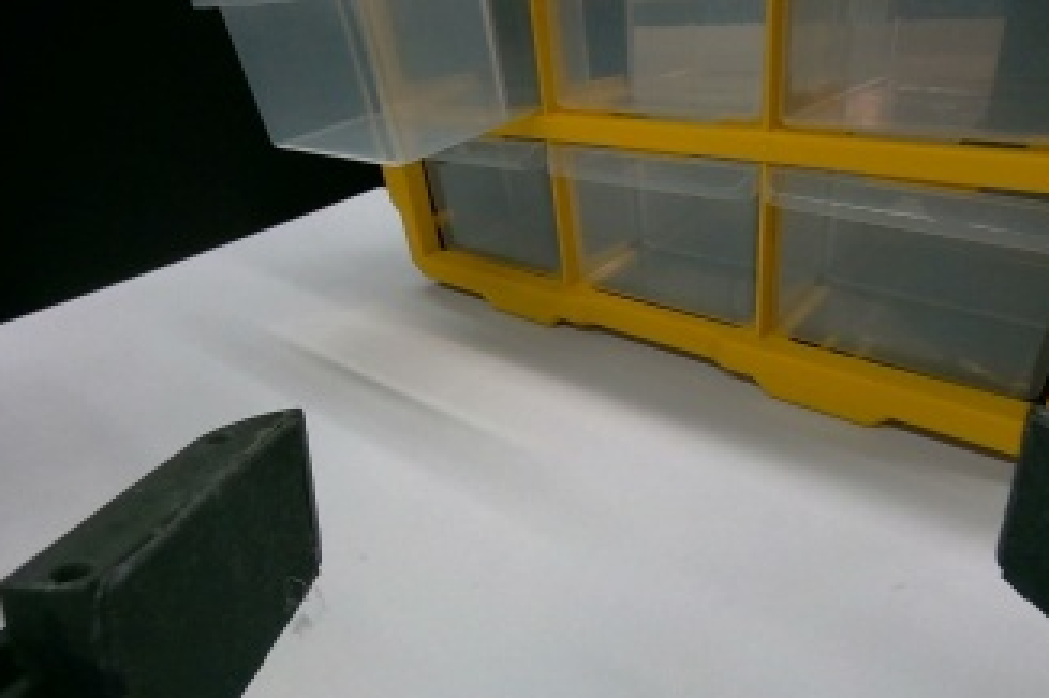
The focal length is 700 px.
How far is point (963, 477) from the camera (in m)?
0.271
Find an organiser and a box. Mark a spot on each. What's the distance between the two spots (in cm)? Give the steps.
Organiser: at (387, 78), depth ≈ 29.7 cm
Box: at (928, 271), depth ≈ 27.1 cm
Gap across the image ≈ 23.5 cm
Depth gap = 29.7 - 27.1 = 2.6 cm
Distance = √(gap across the image² + depth gap²) = √(23.5² + 2.6²) = 23.6 cm
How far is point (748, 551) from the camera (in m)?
0.251
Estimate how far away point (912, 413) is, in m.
0.287
